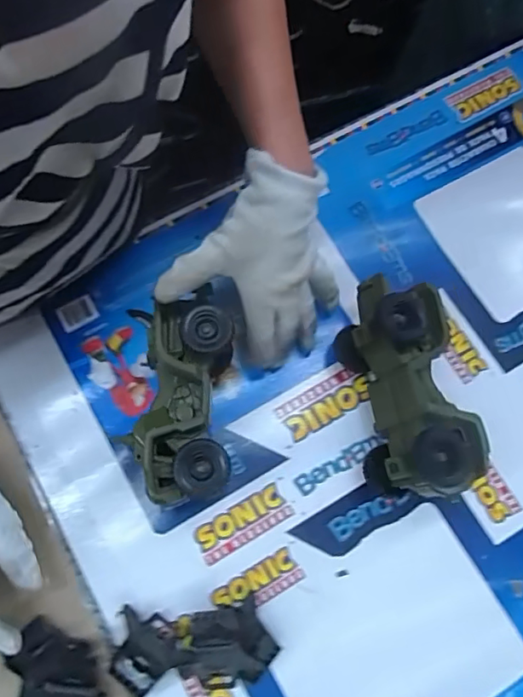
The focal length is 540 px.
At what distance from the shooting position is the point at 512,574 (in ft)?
1.590

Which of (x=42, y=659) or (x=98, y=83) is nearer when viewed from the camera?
(x=98, y=83)

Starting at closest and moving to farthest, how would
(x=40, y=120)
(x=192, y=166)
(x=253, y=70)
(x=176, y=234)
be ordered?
(x=40, y=120)
(x=253, y=70)
(x=176, y=234)
(x=192, y=166)

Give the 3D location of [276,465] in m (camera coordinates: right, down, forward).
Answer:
(0.012, 0.106, 0.494)

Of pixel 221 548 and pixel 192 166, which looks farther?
pixel 192 166

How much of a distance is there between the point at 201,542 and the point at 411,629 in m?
0.189

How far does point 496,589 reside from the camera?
1.581ft

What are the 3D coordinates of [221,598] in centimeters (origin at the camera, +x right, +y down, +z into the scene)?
(-3.5, 21.1, 45.6)

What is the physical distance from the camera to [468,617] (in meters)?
0.469

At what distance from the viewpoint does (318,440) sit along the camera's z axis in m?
0.502

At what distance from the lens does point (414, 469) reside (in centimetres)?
42.6

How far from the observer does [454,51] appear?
71.6 centimetres

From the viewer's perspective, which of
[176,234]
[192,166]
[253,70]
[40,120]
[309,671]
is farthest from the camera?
[192,166]

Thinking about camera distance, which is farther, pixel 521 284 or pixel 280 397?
pixel 521 284

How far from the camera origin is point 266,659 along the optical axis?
0.433 metres

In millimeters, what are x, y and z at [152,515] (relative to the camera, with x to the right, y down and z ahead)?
(-96, 146, 470)

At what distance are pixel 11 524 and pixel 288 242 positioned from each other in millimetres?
304

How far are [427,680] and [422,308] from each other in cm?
30.4

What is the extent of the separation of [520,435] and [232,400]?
26.8 centimetres

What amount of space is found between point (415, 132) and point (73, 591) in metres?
0.571

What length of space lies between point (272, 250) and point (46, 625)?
1.162 ft

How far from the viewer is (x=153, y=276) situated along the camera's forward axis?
0.540 m

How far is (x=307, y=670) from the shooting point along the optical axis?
1.466 feet
